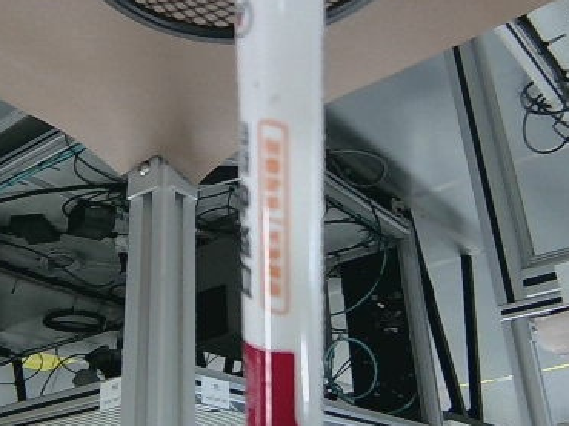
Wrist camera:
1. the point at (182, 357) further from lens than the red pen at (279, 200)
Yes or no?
yes
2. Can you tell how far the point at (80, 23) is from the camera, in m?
0.326
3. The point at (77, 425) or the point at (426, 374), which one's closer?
point at (77, 425)
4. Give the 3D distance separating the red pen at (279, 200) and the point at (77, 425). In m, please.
1.360
